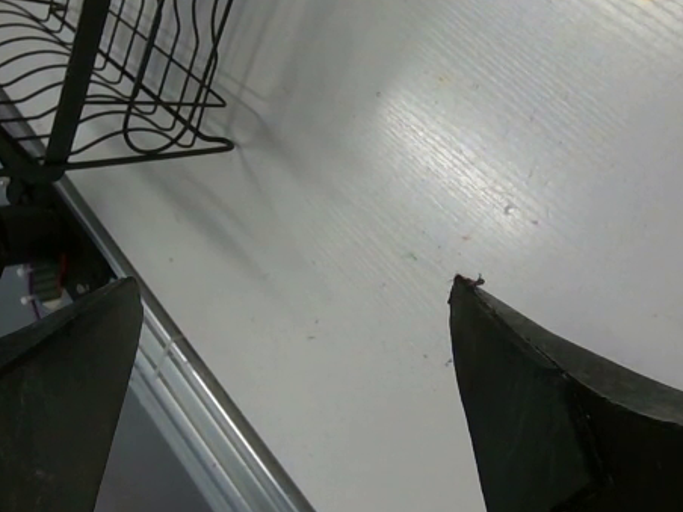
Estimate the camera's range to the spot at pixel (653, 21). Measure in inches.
10.8 in.
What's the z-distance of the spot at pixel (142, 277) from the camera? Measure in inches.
21.6 in.
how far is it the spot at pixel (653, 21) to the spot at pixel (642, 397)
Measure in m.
0.257 m.
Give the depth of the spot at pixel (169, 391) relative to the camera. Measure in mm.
549 mm.
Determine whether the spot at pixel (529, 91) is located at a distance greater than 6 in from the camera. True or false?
True.
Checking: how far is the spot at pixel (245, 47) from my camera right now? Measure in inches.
16.8 in.
